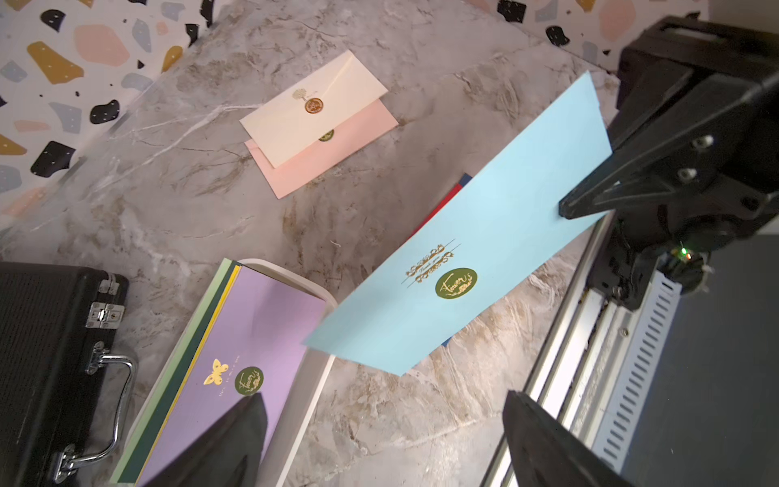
**Question:** Using clock directions with 12 straight ahead, is the lilac envelope at pixel (261,332) nearer 9 o'clock or 3 o'clock for someone in front of the camera facing it?
**Answer:** 3 o'clock

**Question:** Hit the lilac envelope at pixel (261,332) sideways toward the nearest side edge of the frame. Which way is that, left or right?
**Answer:** left

